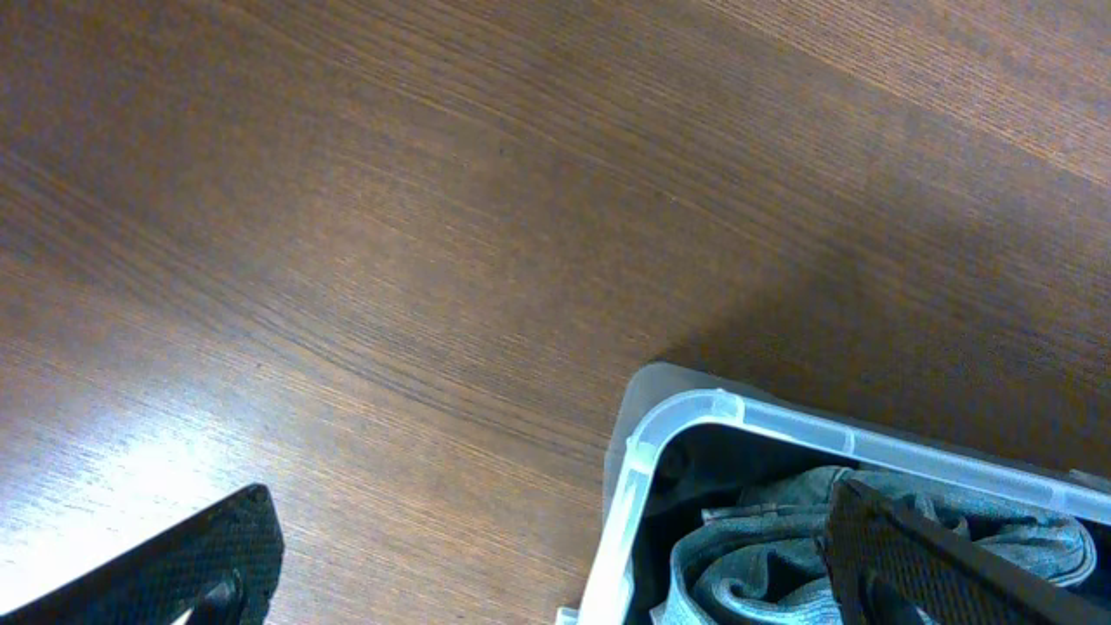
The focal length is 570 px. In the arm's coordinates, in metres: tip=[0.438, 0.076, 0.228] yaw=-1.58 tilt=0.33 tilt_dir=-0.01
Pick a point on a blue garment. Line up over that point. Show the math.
Blue garment: pixel (750, 578)
Spot straight below the gripper: (556, 320)
Gap right in the image: about 0.073 m
Gap up in the image: about -0.078 m
Image right, in the arm's axes = (cos(yaw), sin(yaw)) = (cos(-1.58), sin(-1.58)) = (-0.009, -1.000)
Image up, in the arm's axes = (-sin(yaw), cos(yaw)) = (1.000, -0.009)
Move = gap right * image right + gap up * image up = 0.073 * (-0.009, -1.000) + (-0.078) * (1.000, -0.009) = (-0.079, -0.072) m
Target = tip + move = (0.438, 0.076) + (-0.079, -0.072) = (0.359, 0.004) m
Length of the move = sqrt((-0.079)^2 + (-0.072)^2) = 0.107 m
Lined up to begin with (within 0.02 m)? 0.107 >= 0.02, so no
